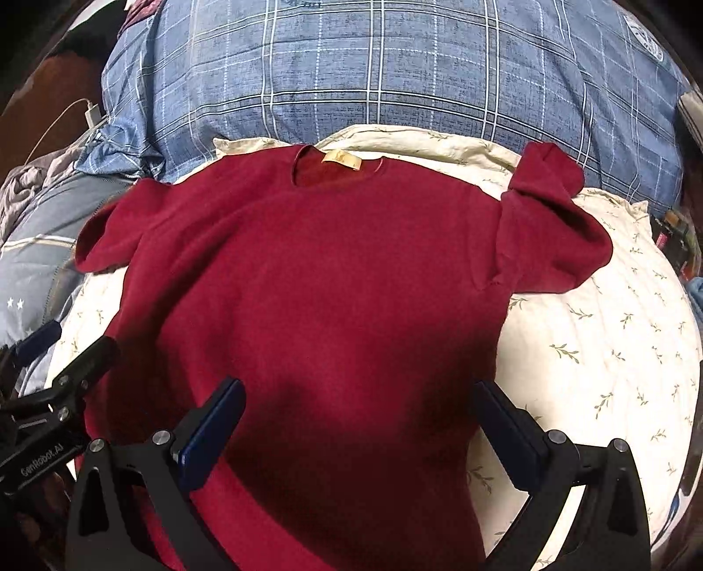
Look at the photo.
(1) The point at (x=157, y=210): more than 56 cm from the lens or not? Return a boolean.
Solution: false
(2) Check if the point at (x=483, y=209) is closer to camera than the point at (x=385, y=359). Return a boolean.
Solution: false
(3) Estimate the true distance between the point at (x=483, y=209) and the point at (x=286, y=436). Answer in cm.
Solution: 24.1 cm
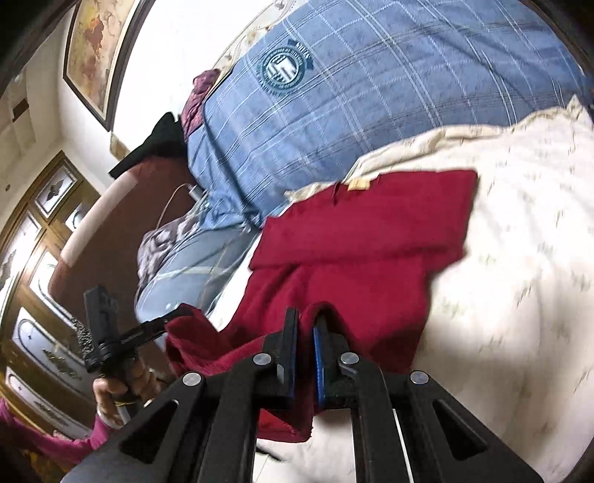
(4) The point at (x=179, y=254): more than 28 cm from the lens or not? Return a boolean.
Solution: true
(5) Check if the point at (x=372, y=313) is closer to camera than the point at (x=369, y=172). Return a boolean.
Solution: true
(6) Estimate the true distance between the point at (x=443, y=219) and the point at (x=372, y=313). Answer in cm.
Solution: 12.3 cm
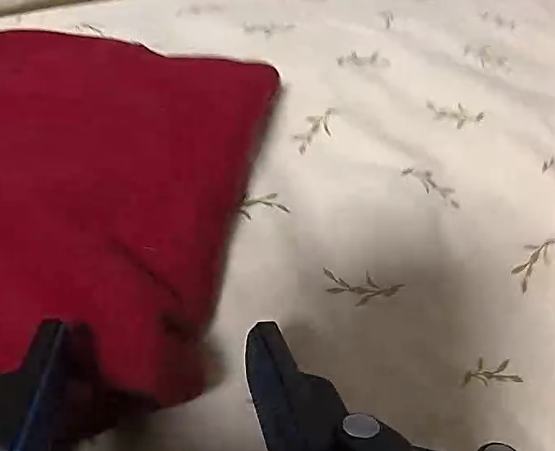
(7) The point at (x=84, y=222): more than 20 cm from the lens or not? Return a boolean.
Solution: false
(8) Check if the point at (x=104, y=316) is closer to camera than the point at (x=285, y=414). Return a boolean.
Solution: false
(9) Estimate the true distance between the point at (x=104, y=316) and the point at (x=84, y=222). Answer in cm.
Solution: 3.2 cm
